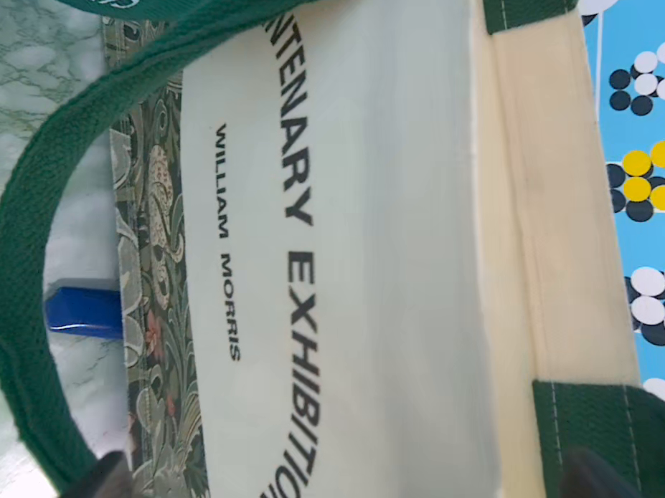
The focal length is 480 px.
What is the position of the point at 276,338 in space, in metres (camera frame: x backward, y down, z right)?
(-0.168, 0.028, -0.018)

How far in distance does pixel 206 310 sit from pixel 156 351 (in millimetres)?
79

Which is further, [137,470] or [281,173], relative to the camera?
[137,470]

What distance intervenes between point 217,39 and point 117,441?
0.269 m

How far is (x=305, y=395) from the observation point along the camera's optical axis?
16.0cm

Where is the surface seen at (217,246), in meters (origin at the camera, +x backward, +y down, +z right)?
(-0.187, -0.002, -0.044)

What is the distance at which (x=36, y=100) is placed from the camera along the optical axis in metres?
0.258

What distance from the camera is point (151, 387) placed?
0.877 feet

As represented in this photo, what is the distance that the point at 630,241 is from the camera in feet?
1.901

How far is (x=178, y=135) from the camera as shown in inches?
8.26

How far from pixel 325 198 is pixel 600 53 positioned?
0.526 metres

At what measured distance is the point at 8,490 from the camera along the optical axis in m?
0.273

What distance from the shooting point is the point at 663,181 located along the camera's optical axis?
536 mm

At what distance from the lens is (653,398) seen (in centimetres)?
15.0

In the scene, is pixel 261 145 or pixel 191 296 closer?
pixel 261 145

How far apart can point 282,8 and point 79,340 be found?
0.237 meters

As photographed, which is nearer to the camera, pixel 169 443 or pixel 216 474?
pixel 216 474

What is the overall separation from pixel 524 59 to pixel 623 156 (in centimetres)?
47.6

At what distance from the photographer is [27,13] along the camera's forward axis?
0.250m

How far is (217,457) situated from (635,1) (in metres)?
0.573

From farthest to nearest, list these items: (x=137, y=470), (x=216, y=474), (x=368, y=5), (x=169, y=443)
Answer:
(x=137, y=470)
(x=169, y=443)
(x=216, y=474)
(x=368, y=5)

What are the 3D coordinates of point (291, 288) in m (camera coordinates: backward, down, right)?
(-0.161, 0.011, -0.013)

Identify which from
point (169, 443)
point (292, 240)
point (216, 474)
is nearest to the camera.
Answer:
point (292, 240)
